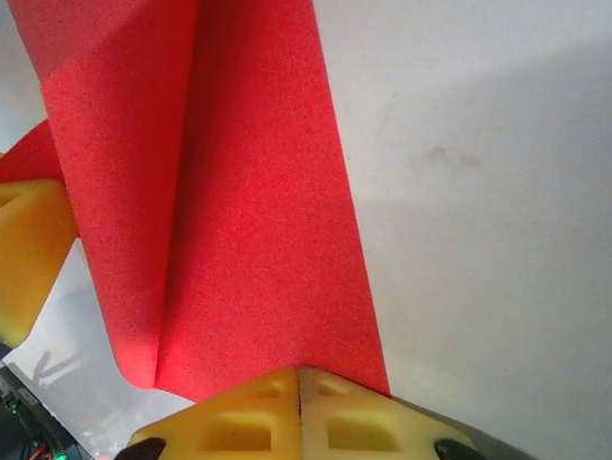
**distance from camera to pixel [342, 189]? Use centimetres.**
Approximately 6.5 centimetres.

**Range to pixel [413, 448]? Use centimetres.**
Approximately 6.2 centimetres.

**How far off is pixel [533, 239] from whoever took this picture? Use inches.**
Approximately 2.0 inches.

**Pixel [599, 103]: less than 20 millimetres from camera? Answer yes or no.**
No.

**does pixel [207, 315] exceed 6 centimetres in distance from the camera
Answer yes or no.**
Yes.

